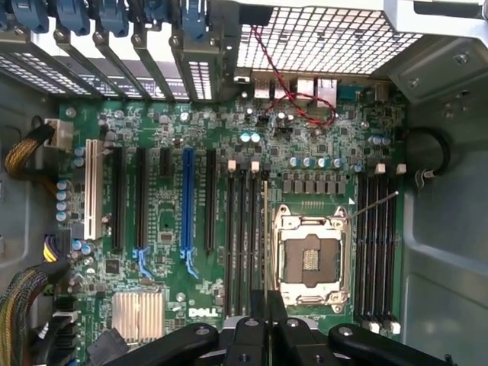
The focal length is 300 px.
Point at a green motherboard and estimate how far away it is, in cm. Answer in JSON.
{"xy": [271, 162], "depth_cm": 28.1}
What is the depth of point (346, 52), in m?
0.207
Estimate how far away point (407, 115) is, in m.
0.289
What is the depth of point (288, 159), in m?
0.282
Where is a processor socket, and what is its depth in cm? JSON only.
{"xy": [310, 245], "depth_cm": 28.2}
